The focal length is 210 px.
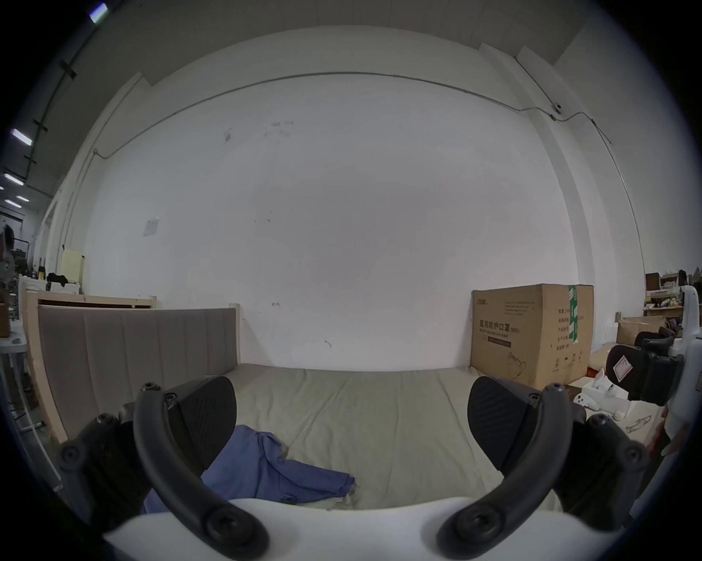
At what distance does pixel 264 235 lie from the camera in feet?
4.182

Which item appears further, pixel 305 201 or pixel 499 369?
pixel 305 201

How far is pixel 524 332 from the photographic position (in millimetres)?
714

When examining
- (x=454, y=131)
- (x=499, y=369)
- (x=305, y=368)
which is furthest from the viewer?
(x=454, y=131)

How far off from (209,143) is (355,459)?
2.397 metres

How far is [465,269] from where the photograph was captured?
1246mm

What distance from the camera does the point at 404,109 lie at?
4.515 feet

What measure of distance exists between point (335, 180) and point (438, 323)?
1.159 metres

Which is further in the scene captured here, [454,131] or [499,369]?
[454,131]

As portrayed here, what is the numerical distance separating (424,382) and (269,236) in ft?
4.174

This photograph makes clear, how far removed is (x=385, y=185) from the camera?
1302 mm

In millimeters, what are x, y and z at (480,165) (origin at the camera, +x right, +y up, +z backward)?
(1052, 947, -1314)

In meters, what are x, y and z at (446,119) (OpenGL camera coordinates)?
(0.851, 1.454, -1.364)

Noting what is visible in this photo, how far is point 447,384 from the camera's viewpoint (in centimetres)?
90.0

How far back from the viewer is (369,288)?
1.241m

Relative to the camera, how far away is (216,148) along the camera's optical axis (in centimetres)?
135.2

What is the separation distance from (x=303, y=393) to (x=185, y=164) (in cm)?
216.1

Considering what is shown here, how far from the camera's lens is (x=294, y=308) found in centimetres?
123.1

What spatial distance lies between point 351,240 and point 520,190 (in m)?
1.559

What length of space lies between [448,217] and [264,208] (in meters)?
1.253

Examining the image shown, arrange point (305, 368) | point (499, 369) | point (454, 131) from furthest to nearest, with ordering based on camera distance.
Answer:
point (454, 131) → point (305, 368) → point (499, 369)

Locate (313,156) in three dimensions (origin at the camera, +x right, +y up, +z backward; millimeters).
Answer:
(-276, 918, -1329)

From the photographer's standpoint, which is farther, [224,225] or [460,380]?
[224,225]
